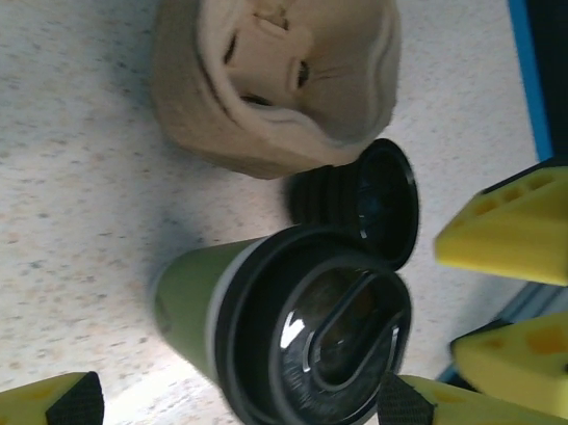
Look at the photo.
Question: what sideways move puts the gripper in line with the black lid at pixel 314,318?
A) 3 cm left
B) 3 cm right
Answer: B

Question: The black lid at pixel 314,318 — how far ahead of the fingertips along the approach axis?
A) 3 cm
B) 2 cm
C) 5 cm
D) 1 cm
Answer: C

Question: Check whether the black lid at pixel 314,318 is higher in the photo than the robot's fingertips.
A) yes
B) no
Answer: A

